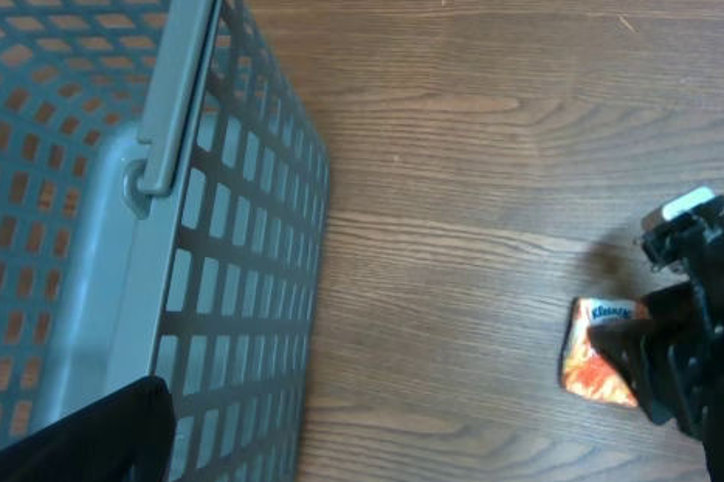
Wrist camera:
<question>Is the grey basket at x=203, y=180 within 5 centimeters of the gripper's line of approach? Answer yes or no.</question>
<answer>No.</answer>
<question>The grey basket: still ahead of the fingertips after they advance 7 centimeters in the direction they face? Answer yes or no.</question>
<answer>Yes.</answer>
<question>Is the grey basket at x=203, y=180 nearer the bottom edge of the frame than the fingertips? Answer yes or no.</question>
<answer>No.</answer>
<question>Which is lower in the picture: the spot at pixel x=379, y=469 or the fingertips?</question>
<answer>The spot at pixel x=379, y=469.</answer>
